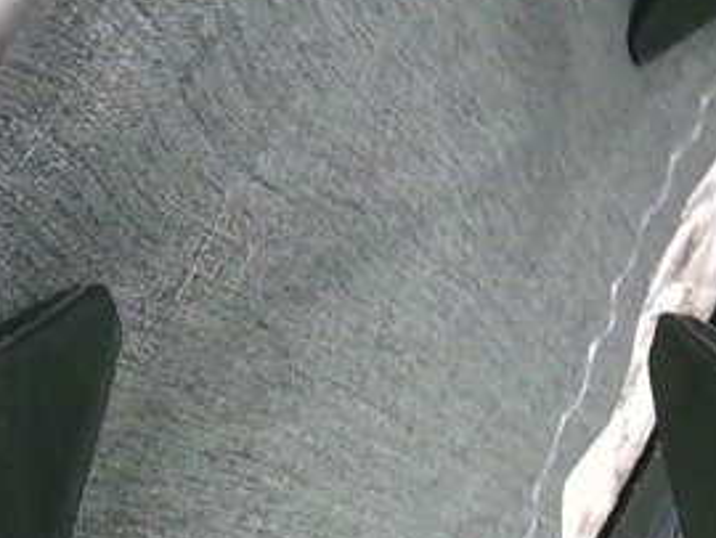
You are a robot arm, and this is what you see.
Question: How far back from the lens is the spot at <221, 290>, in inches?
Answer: about 7.0in

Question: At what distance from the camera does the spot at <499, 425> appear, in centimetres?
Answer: about 28.3cm

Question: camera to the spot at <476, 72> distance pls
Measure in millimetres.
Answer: about 229mm

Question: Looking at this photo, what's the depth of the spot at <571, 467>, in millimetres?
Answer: about 333mm

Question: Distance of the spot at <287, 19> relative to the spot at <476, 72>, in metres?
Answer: about 0.067m

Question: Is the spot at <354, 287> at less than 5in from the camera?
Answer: no

